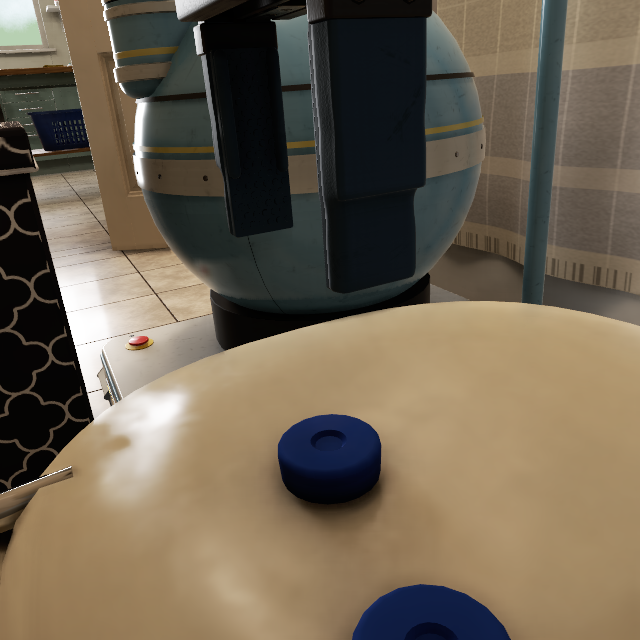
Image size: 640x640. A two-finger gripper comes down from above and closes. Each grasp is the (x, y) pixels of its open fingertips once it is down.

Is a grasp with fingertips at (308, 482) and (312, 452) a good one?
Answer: No

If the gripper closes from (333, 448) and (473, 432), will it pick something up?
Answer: No

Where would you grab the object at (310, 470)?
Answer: [[256, 472], [405, 459]]

